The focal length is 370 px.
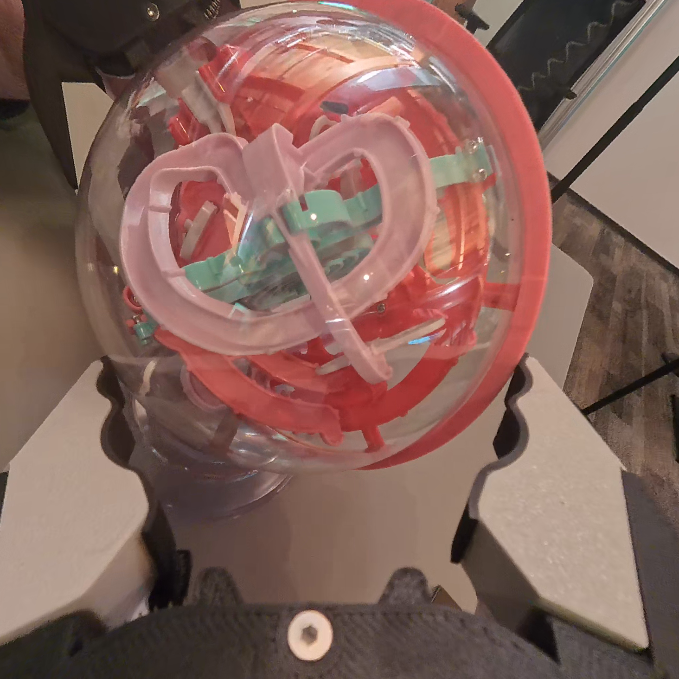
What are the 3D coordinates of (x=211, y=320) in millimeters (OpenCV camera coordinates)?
(-34, -4, 96)

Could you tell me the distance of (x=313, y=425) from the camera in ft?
0.360

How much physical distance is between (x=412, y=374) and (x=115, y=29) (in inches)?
7.06

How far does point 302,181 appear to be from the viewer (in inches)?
3.97

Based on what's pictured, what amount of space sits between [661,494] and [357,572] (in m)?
2.001

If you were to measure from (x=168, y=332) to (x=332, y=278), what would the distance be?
0.049 metres

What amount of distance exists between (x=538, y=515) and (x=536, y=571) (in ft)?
0.040

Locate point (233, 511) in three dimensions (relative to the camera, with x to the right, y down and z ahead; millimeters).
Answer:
(-53, 87, 175)

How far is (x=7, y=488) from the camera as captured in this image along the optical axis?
0.066 metres

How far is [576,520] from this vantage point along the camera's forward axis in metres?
0.069

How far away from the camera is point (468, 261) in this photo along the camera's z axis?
113 millimetres

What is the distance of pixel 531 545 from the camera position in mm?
64

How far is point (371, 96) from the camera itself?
0.111m

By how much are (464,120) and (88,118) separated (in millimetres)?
155

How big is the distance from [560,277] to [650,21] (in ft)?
13.885

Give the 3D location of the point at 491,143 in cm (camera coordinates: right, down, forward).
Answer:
(4.2, -5.3, 11.4)

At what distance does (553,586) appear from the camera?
2.27 inches

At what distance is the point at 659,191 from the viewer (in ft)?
12.379
